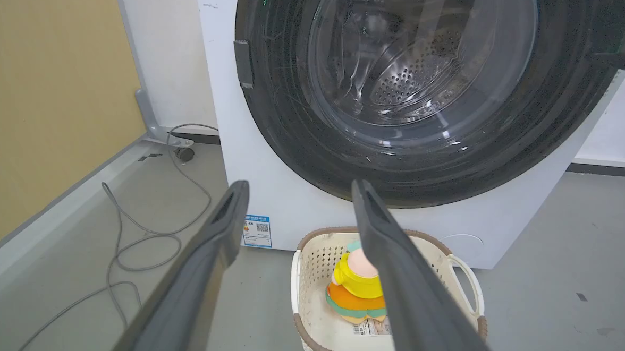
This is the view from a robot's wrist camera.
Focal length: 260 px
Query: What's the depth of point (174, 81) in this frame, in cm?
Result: About 96.9 cm
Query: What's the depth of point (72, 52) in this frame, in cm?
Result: About 68.2 cm
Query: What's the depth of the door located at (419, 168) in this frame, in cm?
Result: About 44.4 cm
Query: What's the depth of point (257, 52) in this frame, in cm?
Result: About 35.0 cm
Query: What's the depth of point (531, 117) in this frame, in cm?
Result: About 36.9 cm
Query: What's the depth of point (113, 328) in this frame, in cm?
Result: About 51.3 cm
